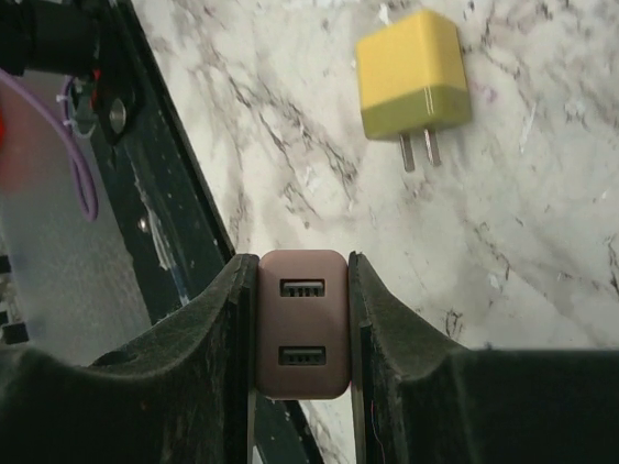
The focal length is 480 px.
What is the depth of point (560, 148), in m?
0.177
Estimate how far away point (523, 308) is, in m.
0.190
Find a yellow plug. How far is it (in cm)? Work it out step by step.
Position in the image: (410, 67)
Endpoints: (360, 101), (466, 81)
Span in the image = √((466 − 360)² + (101 − 81)²) = 108 px
Physical span ≈ 4.4 cm
Distance from the camera = focal length × physical span ÷ span in the image = 480 × 4.4 ÷ 108 = 19.6 cm
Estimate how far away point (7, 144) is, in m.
0.717
